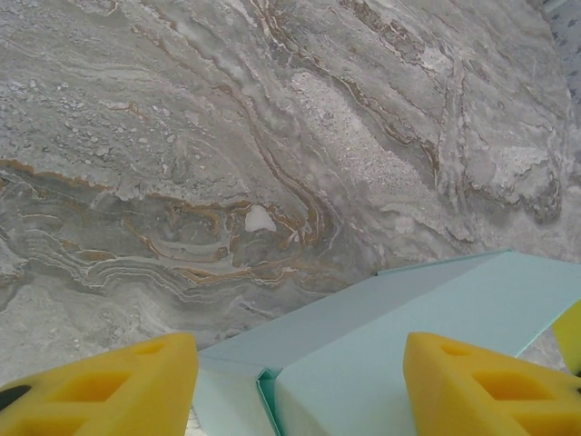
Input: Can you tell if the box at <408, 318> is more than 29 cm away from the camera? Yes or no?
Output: no
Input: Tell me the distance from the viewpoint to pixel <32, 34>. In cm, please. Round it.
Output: Pixel <32, 34> sits about 18 cm away.
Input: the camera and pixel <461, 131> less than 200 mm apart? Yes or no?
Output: no
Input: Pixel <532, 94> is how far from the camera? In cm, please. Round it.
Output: Roughly 50 cm from the viewpoint.
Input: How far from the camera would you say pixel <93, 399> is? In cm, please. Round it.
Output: About 7 cm from the camera.
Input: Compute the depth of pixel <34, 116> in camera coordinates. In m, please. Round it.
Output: Roughly 0.18 m.
